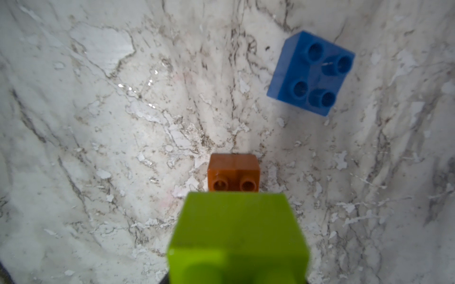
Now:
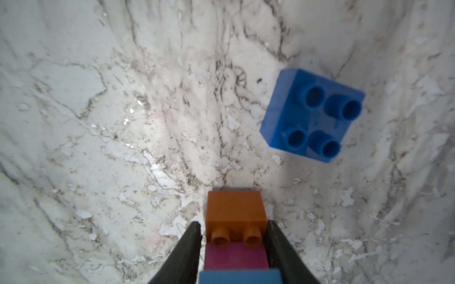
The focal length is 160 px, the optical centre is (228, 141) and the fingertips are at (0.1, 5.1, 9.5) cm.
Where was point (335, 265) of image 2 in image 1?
[331, 229]
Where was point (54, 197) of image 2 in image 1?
[78, 155]
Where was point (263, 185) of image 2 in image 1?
[268, 147]
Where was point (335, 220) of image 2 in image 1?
[330, 183]
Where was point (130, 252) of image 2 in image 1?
[144, 215]
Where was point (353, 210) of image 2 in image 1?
[346, 173]
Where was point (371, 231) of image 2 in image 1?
[362, 194]
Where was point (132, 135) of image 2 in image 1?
[155, 95]
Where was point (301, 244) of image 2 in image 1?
[301, 207]
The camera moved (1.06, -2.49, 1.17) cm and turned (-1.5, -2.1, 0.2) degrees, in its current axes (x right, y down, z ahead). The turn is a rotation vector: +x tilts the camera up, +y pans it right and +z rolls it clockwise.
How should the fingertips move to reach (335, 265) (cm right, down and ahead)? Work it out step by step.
Match in image 1: (331, 229)
Lens distortion: small
Corrected for the turn = (331, 229) rotated by (1.5, 2.1, -0.2) degrees = (338, 225)
Disparity in y = 225 − 265 = -40 px
Pixels from centre = 225 − 141 = 84 px
Depth = (focal length × move down − pixels from centre × move ahead) / disparity = (160 × (-2.49) − 84 × 1.17) / (-40) = (-398.4 − 98.28) / (-40) = -496.68 / (-40) = 12.4 cm
Right of the camera ≈ 8.3 cm
Down from the camera ≈ 9.0 cm
From the fingertips = (right, down, depth) − fingertips = (8.3, 9.0, 12.4) − (0.1, 5.1, 9.5) = (8.2, 3.9, 2.9) cm
Between the fingers? no
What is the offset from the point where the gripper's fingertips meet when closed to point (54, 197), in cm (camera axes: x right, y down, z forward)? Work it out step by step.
Match in image 1: (78, 155)
Lens distortion: small
Corrected for the turn = (78, 155) rotated by (1.5, 2.1, -0.2) degrees = (89, 151)
Disparity in y = 151 − 197 = -46 px
Pixels from centre = 151 − 141 = 10 px
Depth = (focal length × move down − pixels from centre × move ahead) / disparity = (160 × (-2.49) − 10 × 1.17) / (-46) = (-398.4 − 11.7) / (-46) = -410.1 / (-46) = 8.9 cm
Right of the camera ≈ -9.7 cm
Down from the camera ≈ 2.9 cm
From the fingertips = (right, down, depth) − fingertips = (-9.7, 2.9, 8.9) − (0.1, 5.1, 9.5) = (-9.8, -2.2, -0.6) cm
Between the fingers? no
